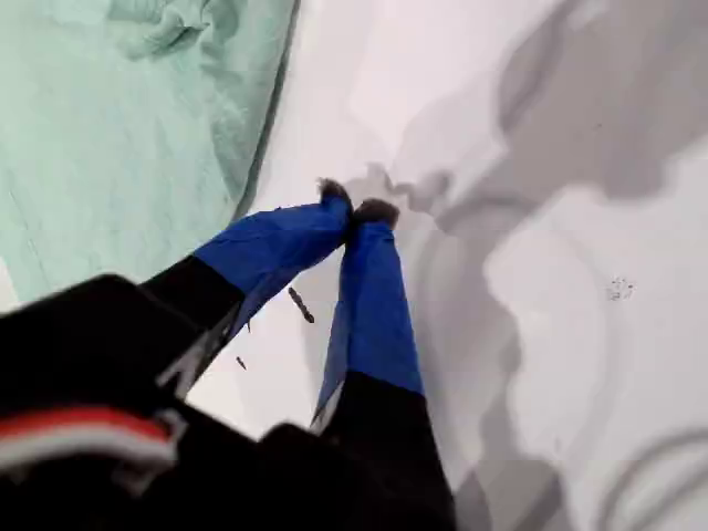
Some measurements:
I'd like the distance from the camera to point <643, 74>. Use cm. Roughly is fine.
15 cm

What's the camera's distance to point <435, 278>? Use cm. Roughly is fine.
18 cm

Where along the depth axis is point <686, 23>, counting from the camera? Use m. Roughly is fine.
0.14 m

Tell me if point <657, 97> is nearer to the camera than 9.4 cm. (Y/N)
N

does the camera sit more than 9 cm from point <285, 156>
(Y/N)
Y

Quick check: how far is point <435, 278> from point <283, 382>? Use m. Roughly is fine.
0.08 m

